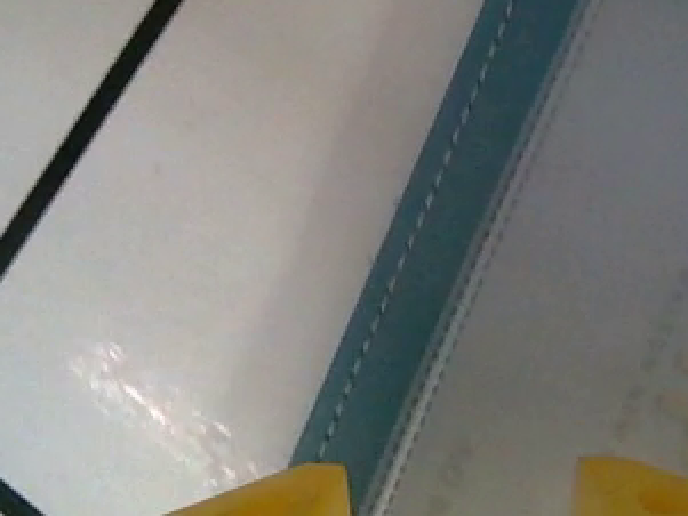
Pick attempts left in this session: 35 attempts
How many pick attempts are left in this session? There are 35 attempts left in this session.
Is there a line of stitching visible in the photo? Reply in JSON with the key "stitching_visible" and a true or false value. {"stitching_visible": true}
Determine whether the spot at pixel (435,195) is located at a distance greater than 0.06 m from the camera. Yes
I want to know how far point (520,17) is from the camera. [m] 0.112 m
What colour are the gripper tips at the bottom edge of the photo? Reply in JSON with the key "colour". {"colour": "yellow"}
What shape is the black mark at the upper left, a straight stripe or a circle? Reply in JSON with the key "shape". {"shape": "straight stripe"}
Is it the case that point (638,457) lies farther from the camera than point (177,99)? No
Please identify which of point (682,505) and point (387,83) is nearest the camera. Point (682,505)
